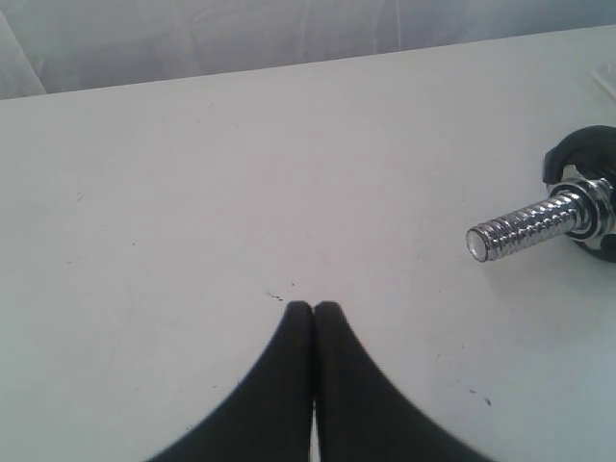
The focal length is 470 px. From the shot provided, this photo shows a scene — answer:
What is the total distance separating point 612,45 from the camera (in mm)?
612

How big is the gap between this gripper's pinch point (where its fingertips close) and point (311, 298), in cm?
21.0

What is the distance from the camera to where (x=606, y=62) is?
1.885ft

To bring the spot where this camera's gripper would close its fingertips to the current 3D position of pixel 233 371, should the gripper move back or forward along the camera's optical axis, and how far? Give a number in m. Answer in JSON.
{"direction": "forward", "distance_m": 0.170}

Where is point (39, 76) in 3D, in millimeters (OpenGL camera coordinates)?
(-421, 211, -757)

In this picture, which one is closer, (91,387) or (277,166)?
(91,387)

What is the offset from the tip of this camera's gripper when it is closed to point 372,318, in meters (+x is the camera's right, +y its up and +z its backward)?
(0.042, -0.038, -0.187)

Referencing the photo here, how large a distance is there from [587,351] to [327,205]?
0.704ft

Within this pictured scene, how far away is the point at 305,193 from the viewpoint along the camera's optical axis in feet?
1.41

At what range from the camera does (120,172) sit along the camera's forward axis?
19.65 inches

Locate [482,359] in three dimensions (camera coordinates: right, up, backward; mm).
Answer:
(102, -86, -275)

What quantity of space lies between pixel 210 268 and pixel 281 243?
5.8cm

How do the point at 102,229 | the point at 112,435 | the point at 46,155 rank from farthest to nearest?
the point at 46,155 → the point at 102,229 → the point at 112,435

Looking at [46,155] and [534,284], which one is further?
[46,155]

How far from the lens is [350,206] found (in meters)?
0.40

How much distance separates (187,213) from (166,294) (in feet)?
0.32

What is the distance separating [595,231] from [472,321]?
3.70 inches

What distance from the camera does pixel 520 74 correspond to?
579 millimetres

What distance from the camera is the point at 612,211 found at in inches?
11.31

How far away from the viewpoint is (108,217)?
1.431 ft

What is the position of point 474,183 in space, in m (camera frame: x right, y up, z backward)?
(0.146, 0.023, -0.410)

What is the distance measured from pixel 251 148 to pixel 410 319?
0.28m

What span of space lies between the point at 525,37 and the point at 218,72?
1.502ft

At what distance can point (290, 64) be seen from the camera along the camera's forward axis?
2.468 ft

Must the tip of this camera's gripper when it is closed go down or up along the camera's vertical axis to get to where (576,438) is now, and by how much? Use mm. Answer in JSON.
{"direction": "down", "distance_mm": 81}

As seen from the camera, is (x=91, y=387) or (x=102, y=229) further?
(x=102, y=229)

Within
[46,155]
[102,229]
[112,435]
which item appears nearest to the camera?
[112,435]
